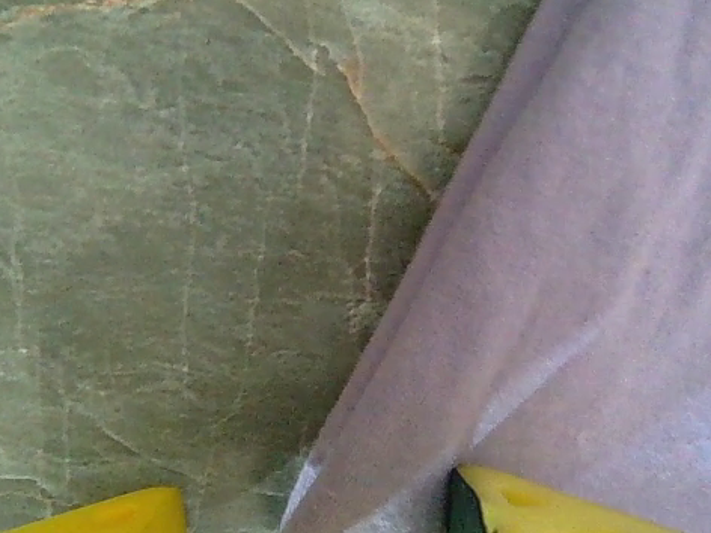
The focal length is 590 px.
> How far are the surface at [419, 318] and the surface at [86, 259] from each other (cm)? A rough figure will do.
5
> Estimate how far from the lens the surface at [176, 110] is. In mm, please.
78
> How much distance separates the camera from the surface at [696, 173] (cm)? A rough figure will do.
9
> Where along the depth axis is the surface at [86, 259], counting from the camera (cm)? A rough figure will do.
8
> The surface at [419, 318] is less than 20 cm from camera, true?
yes
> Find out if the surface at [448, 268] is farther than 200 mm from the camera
no
